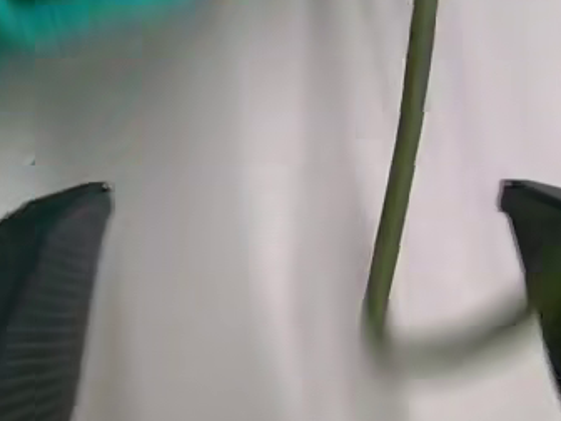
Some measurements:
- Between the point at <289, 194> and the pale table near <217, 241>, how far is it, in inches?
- About 0.8 inches
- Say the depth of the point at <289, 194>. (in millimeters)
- About 156 millimeters
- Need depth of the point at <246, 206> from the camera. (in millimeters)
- About 151 millimeters
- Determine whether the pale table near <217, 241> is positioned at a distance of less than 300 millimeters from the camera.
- Yes
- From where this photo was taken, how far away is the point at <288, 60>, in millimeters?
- About 157 millimeters
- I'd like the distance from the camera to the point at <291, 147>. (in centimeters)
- About 15.7 centimeters
